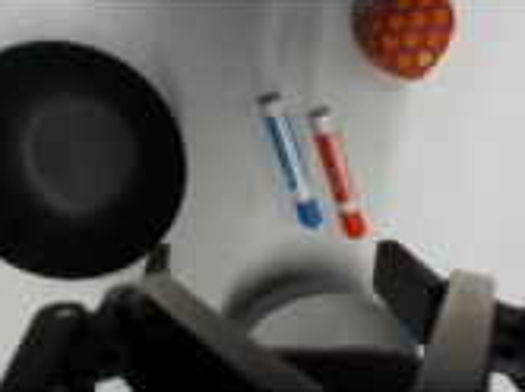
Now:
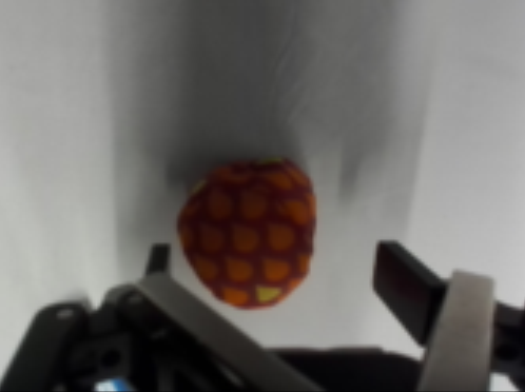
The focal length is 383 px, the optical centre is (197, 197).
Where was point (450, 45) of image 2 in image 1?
out of view
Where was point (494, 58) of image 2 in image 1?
out of view
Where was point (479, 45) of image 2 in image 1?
out of view
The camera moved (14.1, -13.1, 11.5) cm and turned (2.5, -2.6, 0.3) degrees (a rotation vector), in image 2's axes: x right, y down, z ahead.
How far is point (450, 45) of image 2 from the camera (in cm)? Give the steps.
Match in image 1: out of view, so can't triangulate
Estimated depth ≈ 17.9 cm
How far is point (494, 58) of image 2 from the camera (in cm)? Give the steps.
Match in image 1: out of view, so can't triangulate
Estimated depth ≈ 18.0 cm
